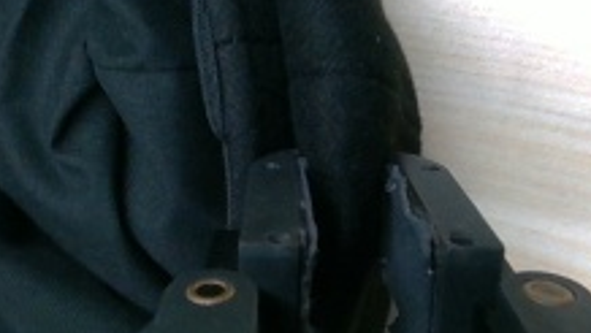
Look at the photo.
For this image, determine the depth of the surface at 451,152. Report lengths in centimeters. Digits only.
14.8
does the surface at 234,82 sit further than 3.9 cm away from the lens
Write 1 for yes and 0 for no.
1
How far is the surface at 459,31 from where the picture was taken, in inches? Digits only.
5.8
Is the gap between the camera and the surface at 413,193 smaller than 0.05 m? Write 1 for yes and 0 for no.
0
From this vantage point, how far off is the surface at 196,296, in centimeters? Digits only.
7.1
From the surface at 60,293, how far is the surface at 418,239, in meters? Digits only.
0.104
